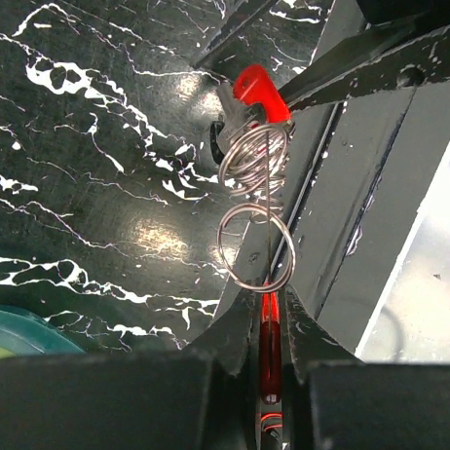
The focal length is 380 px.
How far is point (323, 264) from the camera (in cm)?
38.3
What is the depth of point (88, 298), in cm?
33.6
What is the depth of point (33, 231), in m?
0.31
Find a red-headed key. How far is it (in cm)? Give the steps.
Location: (258, 88)
Opposite edges: (246, 105), (276, 88)
Size in the image = sqrt((276 - 246)^2 + (105 - 88)^2) = 34 px
Physical size ≈ 1.5 cm
Distance from the camera = focal length * physical size / size in the image = 380 * 1.5 / 34 = 16.8 cm
